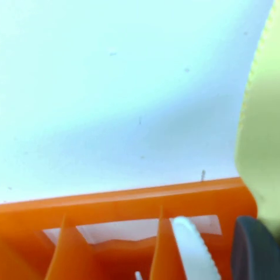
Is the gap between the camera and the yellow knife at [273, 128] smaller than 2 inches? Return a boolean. false
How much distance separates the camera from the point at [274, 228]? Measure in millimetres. about 106 millimetres
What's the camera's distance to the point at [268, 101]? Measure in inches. about 4.4 inches
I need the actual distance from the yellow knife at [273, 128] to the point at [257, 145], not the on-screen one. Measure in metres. about 0.007 metres
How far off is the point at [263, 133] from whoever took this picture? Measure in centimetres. about 11.3 centimetres
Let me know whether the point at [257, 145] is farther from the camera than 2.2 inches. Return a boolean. true
